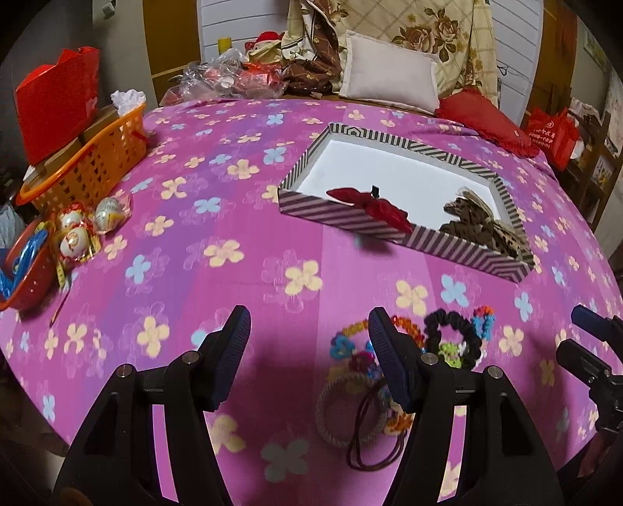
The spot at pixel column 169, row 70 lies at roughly 83 centimeters from the camera.
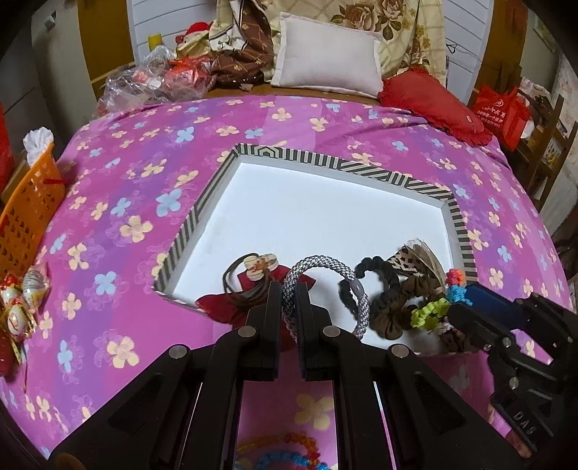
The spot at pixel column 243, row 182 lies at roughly 29 centimeters from the camera.
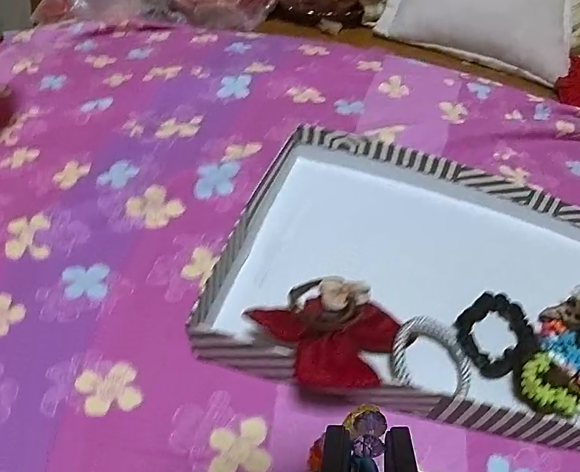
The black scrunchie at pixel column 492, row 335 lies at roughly 29 centimeters from the camera.
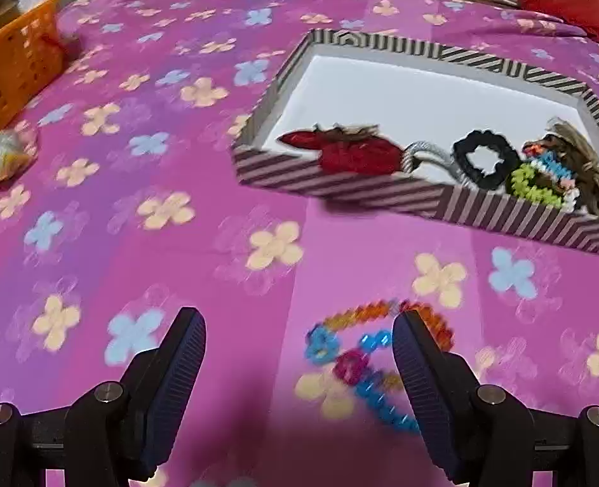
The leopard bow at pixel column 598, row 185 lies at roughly 24 centimeters from the camera.
